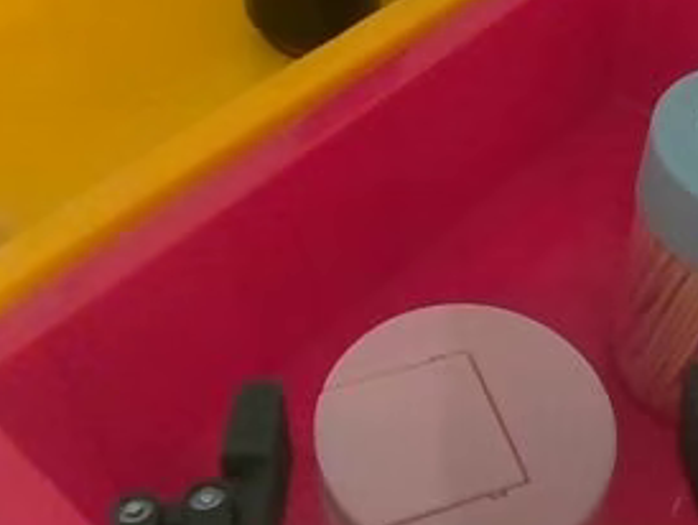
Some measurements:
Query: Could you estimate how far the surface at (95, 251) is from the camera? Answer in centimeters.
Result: Relative to the camera, the surface at (95, 251) sits at a depth of 20.8cm.
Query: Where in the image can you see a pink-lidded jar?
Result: (464, 434)
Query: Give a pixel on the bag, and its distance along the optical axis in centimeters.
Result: I'd need a view that shows the bag, and this one doesn't.
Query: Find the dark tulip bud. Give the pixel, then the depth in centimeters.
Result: This image doesn't seem to have a dark tulip bud in it.
